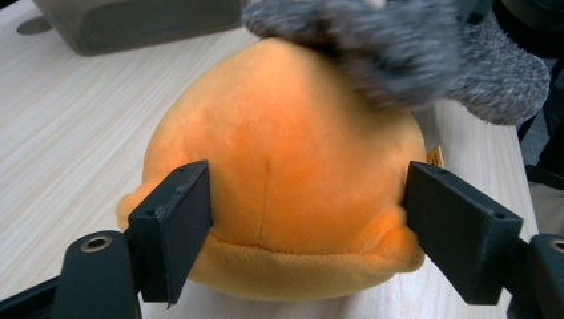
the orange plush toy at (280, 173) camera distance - 84 millimeters.
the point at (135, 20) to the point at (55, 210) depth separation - 97 millimeters.
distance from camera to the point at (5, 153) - 224 millimeters.
